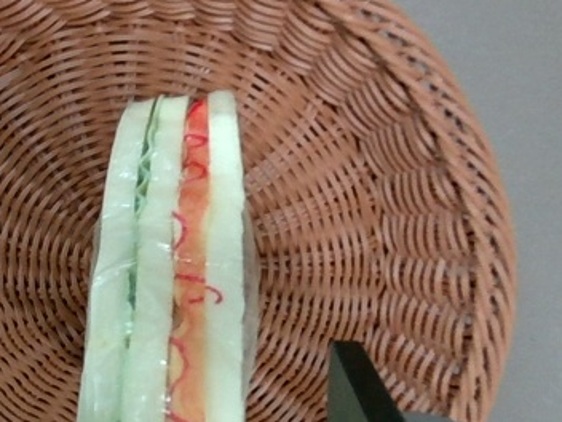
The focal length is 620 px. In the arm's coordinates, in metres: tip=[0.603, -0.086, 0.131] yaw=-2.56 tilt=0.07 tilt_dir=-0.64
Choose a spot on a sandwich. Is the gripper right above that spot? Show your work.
Sandwich: pixel (170, 302)
Where the gripper would land: (160, 308)
Gap right in the image ≈ 0.003 m
Gap up in the image ≈ 0.001 m
Image right, in the arm's axes = (cos(yaw), sin(yaw)) = (cos(-2.56), sin(-2.56)) = (-0.836, -0.549)
Image up, in the arm's axes = (-sin(yaw), cos(yaw)) = (0.549, -0.836)
Move = gap right × image right + gap up × image up = 0.003 × (-0.836, -0.549) + 0.001 × (0.549, -0.836) = (-0.002, -0.002) m
New position = tip + move = (0.603, -0.086) + (-0.002, -0.002) = (0.601, -0.088) m
Distance to move = √((-0.002)² + (-0.002)²) = 0.003 m
Lined up (within 0.02 m)? 0.003 < 0.02, so yes
